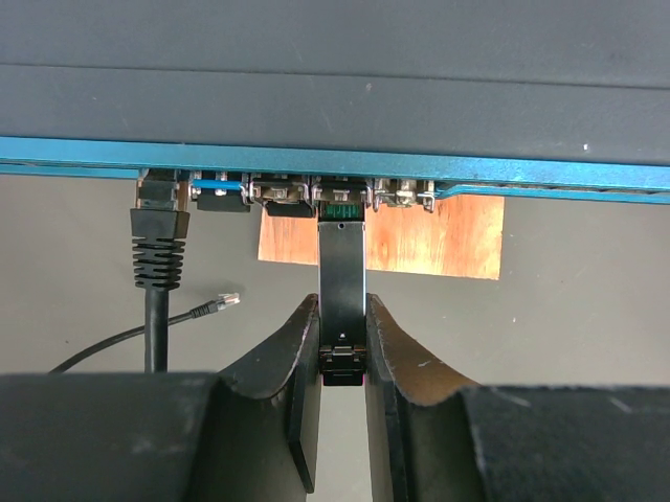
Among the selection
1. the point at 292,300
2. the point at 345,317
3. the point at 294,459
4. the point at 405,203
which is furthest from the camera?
the point at 292,300

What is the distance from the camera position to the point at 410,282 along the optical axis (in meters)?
0.38

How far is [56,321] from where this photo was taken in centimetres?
38.1

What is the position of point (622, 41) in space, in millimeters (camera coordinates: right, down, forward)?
(58, -43, 83)

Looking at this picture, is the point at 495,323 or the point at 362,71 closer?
the point at 362,71

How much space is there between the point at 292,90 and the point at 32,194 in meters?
0.41

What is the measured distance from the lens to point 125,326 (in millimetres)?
380

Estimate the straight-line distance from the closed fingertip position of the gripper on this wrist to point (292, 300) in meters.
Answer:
0.24

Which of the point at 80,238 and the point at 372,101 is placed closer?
the point at 372,101

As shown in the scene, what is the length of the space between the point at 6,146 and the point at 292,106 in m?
0.06

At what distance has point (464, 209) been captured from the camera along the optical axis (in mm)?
377

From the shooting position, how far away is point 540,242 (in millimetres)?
387

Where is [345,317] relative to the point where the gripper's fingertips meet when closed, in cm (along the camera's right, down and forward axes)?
(0.1, 0.0, -2.8)

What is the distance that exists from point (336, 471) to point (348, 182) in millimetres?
358

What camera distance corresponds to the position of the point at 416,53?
0.09 m

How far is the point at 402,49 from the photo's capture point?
3.34 inches

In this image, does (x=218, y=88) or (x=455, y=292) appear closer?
(x=218, y=88)

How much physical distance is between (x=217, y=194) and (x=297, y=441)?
0.193 ft

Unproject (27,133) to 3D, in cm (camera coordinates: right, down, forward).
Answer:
(-6.8, -2.6, 8.7)

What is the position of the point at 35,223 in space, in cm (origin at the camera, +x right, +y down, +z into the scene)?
(-29.0, -2.7, 38.4)

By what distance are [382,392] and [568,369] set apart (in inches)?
15.32

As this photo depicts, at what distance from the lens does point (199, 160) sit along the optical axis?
0.09 m

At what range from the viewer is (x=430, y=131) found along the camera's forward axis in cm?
8.6

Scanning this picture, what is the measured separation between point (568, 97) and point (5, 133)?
12.0 cm

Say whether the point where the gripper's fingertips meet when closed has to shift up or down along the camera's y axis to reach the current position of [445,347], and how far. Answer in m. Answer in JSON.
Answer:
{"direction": "down", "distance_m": 0.071}

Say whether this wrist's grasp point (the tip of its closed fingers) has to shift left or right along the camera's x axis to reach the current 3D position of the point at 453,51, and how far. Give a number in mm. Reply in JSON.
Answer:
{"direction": "right", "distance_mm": 23}

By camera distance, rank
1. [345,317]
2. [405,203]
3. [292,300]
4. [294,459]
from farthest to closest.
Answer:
[292,300] > [345,317] > [405,203] > [294,459]
